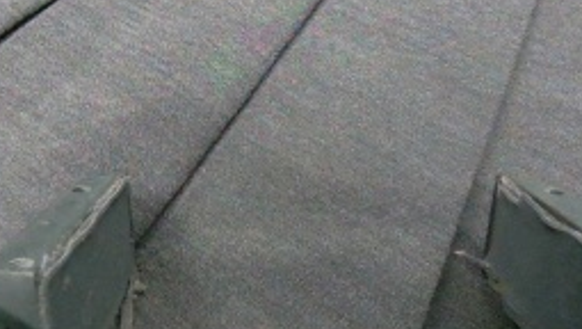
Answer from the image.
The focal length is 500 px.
Please report the distance between the lens and the point at (x=306, y=58). -> About 4.8 in.
What distance is the point at (x=564, y=186) from the camera at? -> About 4.4 in.
How far into the scene is the point at (x=480, y=142), counting from the camera? -> About 4.4 in.
Please tell me the depth of the point at (x=284, y=74) as seen from the camera. -> About 4.7 in.
Find the real distance, not the image one, between the point at (x=480, y=142) and the point at (x=227, y=55). -> About 2.5 in.
Find the distance between the point at (x=425, y=266) and the camera. -> About 3.9 in.
